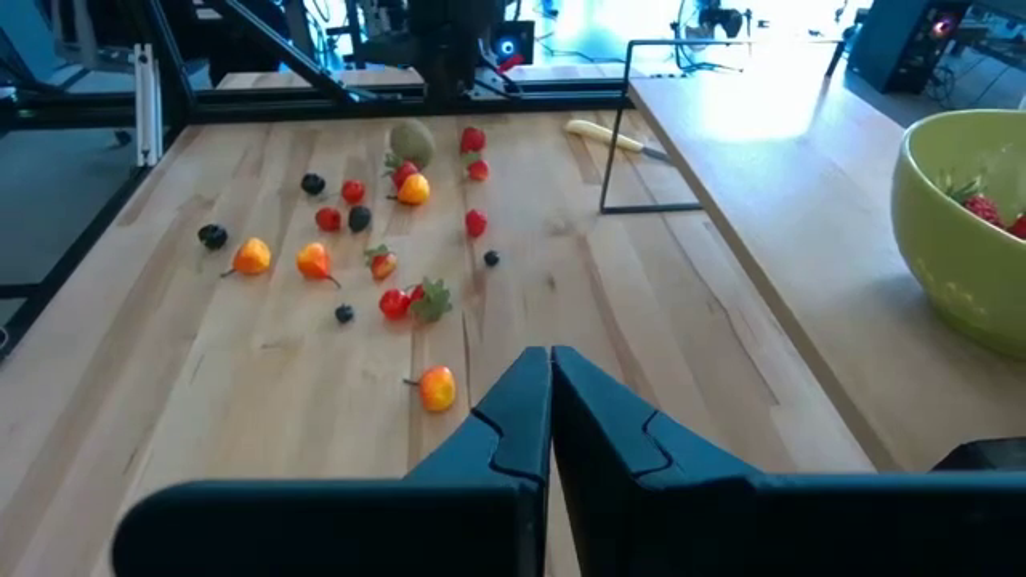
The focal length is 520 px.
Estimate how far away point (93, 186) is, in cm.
59.4
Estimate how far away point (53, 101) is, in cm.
71.0
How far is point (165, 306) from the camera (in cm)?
45.1
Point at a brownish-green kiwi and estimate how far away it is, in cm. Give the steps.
Location: (412, 141)
Edges: (392, 131), (434, 152)
Size in pixels = √((434 - 392)² + (152 - 131)²) = 47 px
Actual size ≈ 5.8 cm
Distance = focal length · actual size / size in pixels = 520 · 5.8 / 47 = 64.2 cm
